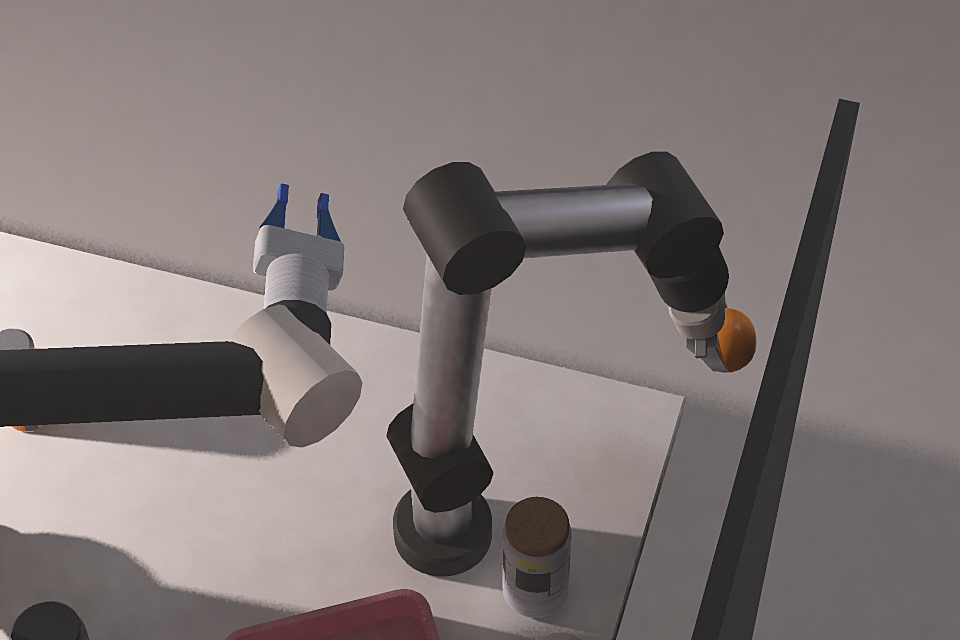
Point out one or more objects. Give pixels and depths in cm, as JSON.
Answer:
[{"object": "jar", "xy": [536, 557], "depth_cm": 212.5}]

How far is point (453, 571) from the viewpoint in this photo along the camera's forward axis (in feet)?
7.37

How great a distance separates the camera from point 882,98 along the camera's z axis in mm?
3872

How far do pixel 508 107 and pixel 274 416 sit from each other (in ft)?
6.15

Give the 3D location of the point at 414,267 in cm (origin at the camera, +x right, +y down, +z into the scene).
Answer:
(-11.4, -9.2, 364.2)

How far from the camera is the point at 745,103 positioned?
12.687 feet

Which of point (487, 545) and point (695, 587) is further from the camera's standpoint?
point (695, 587)

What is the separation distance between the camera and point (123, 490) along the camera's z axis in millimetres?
2325

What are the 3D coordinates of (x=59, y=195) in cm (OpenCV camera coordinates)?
(-75.4, -22.3, 374.8)

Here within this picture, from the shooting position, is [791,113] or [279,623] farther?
[791,113]

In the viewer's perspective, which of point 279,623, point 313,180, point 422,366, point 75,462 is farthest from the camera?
point 313,180

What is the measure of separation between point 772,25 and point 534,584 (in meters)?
2.07

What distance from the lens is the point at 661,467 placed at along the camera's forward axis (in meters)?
2.34

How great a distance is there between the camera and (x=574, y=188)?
6.295ft

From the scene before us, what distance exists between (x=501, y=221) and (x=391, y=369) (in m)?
0.61

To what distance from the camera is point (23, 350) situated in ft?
6.75

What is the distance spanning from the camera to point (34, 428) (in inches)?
93.10

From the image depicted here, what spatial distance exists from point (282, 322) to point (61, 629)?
0.38 m
